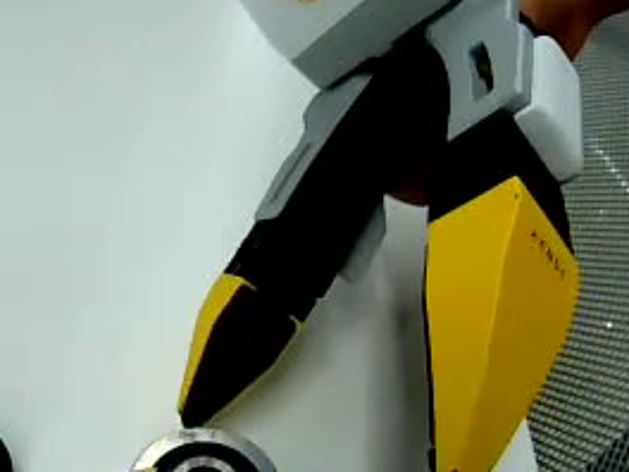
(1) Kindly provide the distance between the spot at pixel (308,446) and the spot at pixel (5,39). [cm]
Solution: Approximately 51.2 centimetres.
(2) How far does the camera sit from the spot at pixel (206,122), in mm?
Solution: Roughly 323 millimetres.
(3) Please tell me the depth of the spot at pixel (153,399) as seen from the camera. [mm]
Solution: That's 156 millimetres.
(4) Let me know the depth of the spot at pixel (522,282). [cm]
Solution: 8.7 centimetres from the camera.
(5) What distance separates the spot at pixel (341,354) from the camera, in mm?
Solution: About 189 millimetres.
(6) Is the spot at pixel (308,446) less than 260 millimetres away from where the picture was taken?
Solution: Yes
